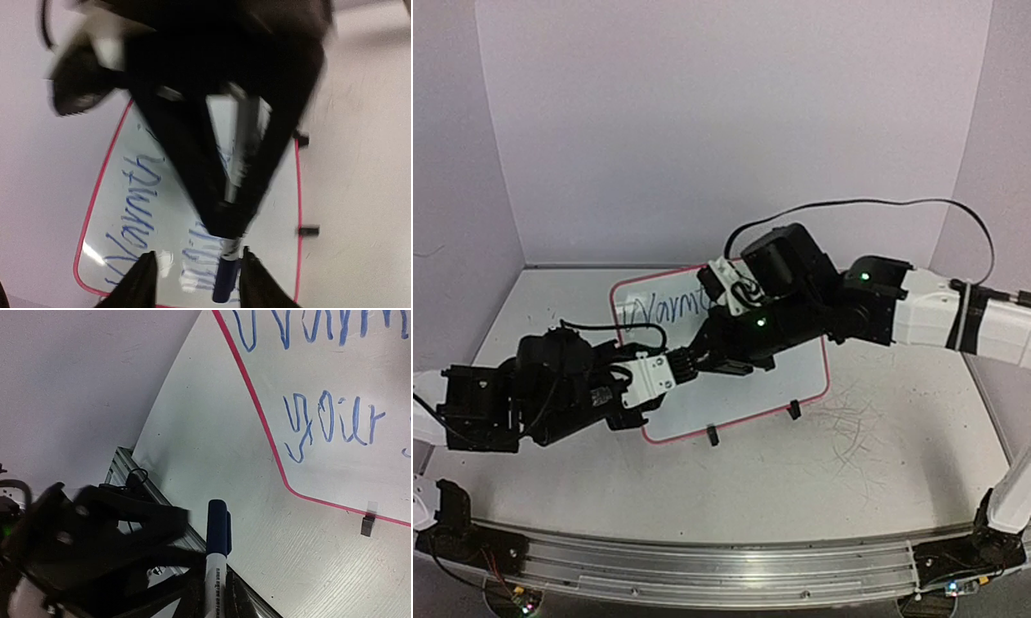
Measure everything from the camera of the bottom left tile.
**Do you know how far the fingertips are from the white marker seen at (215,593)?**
The fingertips are 7 millimetres from the white marker seen at (215,593).

